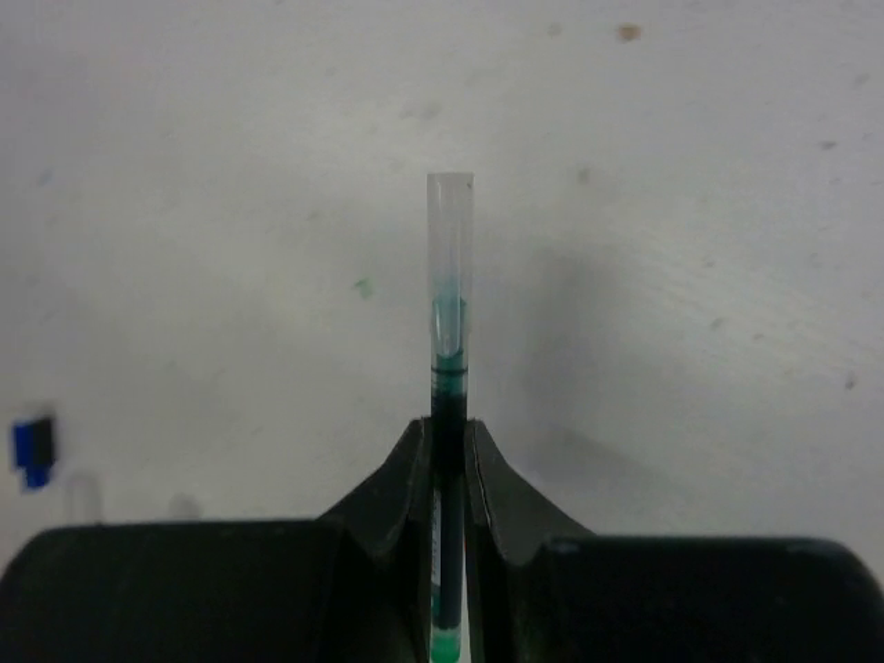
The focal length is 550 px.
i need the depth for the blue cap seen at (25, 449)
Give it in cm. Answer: It's about 24.1 cm away.
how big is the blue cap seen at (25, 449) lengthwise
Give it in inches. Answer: Roughly 1.4 in.
